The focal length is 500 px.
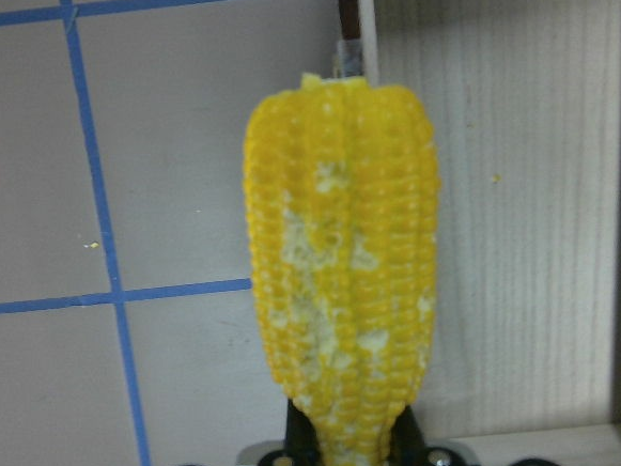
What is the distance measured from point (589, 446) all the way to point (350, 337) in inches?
12.25

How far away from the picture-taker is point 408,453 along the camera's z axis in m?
0.12

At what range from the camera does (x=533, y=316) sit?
33.4 cm

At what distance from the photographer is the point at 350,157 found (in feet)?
0.39

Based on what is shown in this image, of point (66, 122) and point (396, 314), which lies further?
point (66, 122)

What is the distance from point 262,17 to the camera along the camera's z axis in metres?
0.40

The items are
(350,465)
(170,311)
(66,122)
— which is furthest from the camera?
(170,311)

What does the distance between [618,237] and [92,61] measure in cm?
41.1

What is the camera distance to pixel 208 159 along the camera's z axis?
0.42 m

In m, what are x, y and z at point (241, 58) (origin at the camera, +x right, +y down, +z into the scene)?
(-0.057, -0.142, 0.406)

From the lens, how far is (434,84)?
306 mm

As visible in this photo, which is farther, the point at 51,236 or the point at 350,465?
the point at 51,236

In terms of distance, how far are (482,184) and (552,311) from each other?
0.330 ft

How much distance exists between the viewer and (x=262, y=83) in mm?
411

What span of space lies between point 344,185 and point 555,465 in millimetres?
78

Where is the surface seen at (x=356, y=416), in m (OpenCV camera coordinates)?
(0.012, 0.050, 0.133)

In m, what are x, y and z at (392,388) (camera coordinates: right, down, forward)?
(0.022, 0.042, 0.133)

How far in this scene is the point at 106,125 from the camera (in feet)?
1.35

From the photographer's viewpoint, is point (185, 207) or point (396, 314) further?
point (185, 207)

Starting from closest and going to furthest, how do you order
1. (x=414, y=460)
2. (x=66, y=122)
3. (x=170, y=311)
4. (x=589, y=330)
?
(x=414, y=460) < (x=589, y=330) < (x=66, y=122) < (x=170, y=311)

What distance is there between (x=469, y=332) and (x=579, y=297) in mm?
76

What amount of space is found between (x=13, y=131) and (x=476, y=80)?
36.4cm

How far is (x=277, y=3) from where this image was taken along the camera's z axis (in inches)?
15.70
